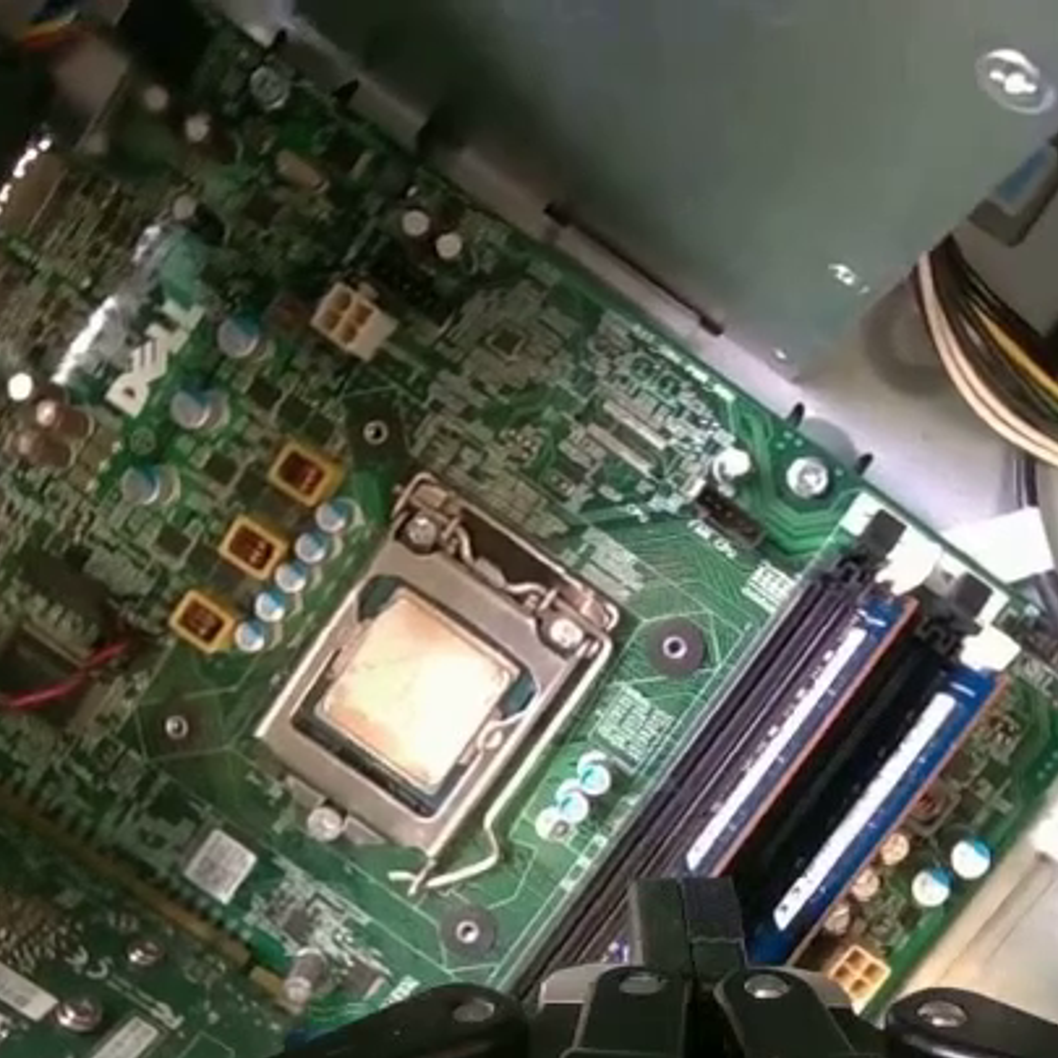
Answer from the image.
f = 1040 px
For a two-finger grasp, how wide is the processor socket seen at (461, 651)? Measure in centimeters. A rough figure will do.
5
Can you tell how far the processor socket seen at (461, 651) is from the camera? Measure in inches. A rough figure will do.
8
